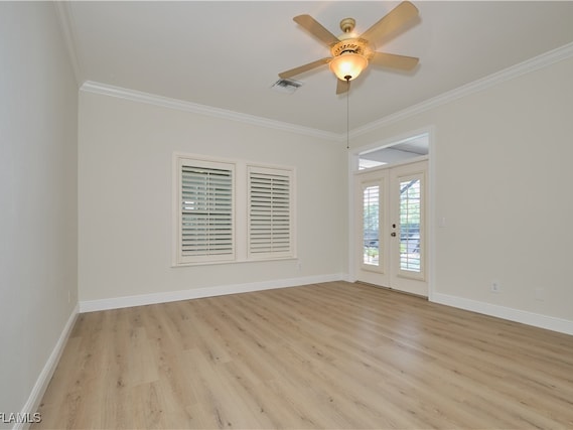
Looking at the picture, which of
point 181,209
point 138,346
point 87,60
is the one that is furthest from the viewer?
point 181,209

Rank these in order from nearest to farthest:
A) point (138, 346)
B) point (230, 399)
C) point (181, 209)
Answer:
point (230, 399), point (138, 346), point (181, 209)

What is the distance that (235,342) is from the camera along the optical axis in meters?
2.76

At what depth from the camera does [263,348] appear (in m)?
2.62

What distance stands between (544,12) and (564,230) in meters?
2.03

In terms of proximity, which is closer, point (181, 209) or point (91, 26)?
point (91, 26)

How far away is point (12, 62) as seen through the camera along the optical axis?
1538mm

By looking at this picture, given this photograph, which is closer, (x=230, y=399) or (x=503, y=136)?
(x=230, y=399)

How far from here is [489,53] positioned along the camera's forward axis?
3.10 meters

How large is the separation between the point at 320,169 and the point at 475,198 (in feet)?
8.91

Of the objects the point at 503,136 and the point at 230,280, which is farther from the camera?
the point at 230,280

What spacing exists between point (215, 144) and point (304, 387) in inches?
145

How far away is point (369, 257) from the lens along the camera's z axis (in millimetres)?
5397

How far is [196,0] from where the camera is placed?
243 centimetres

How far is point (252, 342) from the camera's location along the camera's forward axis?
109 inches

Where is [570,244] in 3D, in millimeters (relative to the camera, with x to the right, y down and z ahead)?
(2836, 292, 2939)

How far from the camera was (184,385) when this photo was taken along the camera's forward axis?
2.04 metres

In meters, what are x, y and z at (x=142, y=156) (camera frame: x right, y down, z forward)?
(-1.95, -0.79, 4.15)

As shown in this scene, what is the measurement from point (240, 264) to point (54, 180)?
2829 millimetres

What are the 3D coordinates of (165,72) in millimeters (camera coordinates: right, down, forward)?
(-1400, -1660, 3544)

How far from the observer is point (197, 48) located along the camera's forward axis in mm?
3083

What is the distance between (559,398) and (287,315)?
7.95 ft

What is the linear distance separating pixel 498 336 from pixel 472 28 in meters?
2.90
